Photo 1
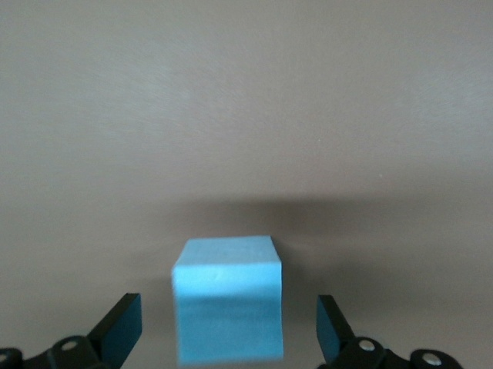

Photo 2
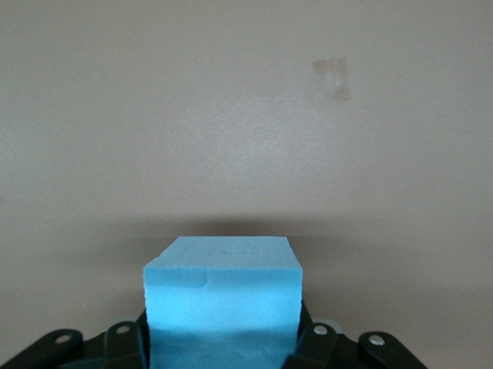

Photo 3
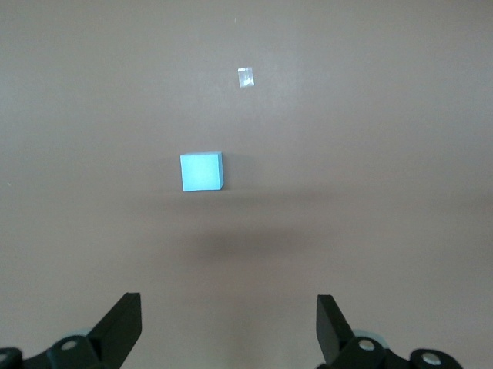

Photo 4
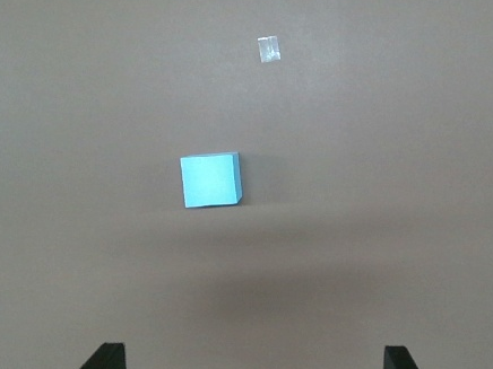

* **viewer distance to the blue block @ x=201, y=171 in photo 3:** 0.511 m.
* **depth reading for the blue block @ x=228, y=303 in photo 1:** 0.148 m.
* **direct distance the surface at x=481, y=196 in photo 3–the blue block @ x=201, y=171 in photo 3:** 0.535 m.
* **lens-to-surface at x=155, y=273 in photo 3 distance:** 0.596 m.
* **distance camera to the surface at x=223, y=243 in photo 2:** 0.147 m.
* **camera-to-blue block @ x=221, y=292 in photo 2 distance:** 0.116 m.
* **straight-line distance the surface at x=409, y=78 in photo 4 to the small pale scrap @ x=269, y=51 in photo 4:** 0.185 m.
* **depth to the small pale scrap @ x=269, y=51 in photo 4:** 0.564 m.
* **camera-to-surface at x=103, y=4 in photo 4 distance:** 0.573 m.
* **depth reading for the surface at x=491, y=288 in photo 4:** 0.582 m.
